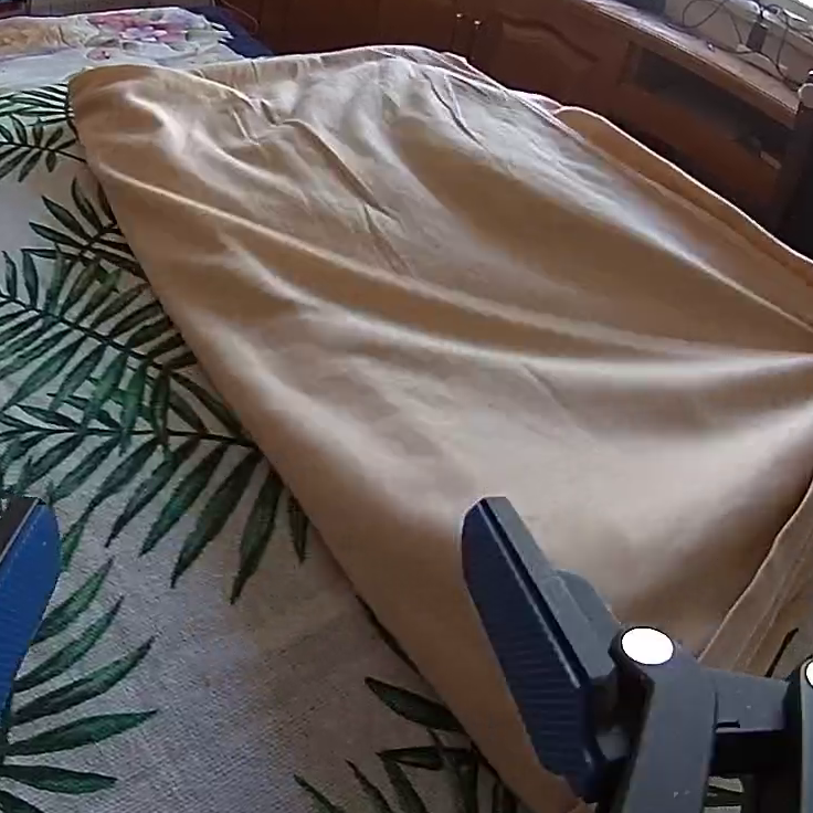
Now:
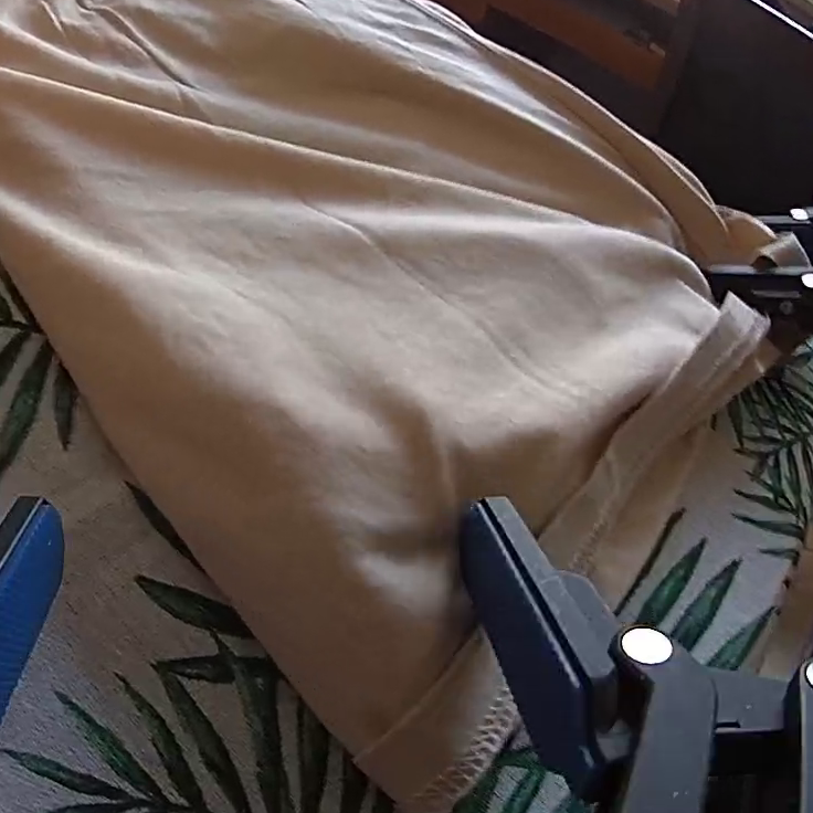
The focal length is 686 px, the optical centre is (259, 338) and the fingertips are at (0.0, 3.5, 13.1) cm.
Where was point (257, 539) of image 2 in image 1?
[447, 637]
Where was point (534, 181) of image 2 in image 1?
[689, 317]
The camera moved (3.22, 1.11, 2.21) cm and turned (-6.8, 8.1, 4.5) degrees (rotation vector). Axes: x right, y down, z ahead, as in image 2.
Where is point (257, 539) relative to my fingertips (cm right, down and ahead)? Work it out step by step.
Match in image 1: (447, 637)
Lens distortion: too large to triangulate
Estimated depth ~ 11.7 cm
Right of the camera = (x - centre x) * depth / focal length = (257 - 259) * 11.7 / 686 = 0.0 cm
Down from the camera = (y - centre y) * depth / focal length = (539 - 338) * 11.7 / 686 = 3.4 cm
Offset = (right, down, depth) - fingertips = (0.0, 3.4, 11.7) - (0.0, 3.5, 13.1) = (0.0, -0.1, -1.4) cm
Between the fingers? yes
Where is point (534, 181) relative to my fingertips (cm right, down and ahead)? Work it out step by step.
Match in image 1: (689, 317)
Lens distortion: too large to triangulate
Estimated depth ~ 22.2 cm
Right of the camera ~ 9.6 cm
Down from the camera ~ -5.5 cm
Offset = (right, down, depth) - fingertips = (9.6, -5.5, 22.2) - (0.0, 3.5, 13.1) = (9.6, -9.0, 9.1) cm
Between the fingers? no
